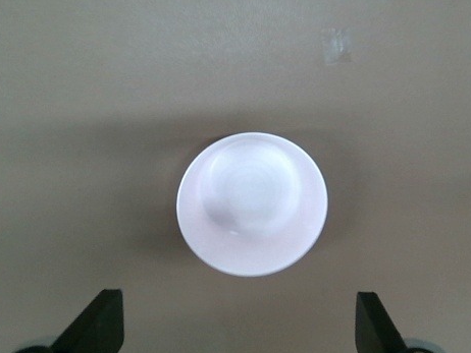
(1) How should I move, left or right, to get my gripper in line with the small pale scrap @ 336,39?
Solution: Confirmed: right.
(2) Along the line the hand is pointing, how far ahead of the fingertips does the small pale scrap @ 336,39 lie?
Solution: About 18.6 cm, forward only.
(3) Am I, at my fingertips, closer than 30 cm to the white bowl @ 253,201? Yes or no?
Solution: yes
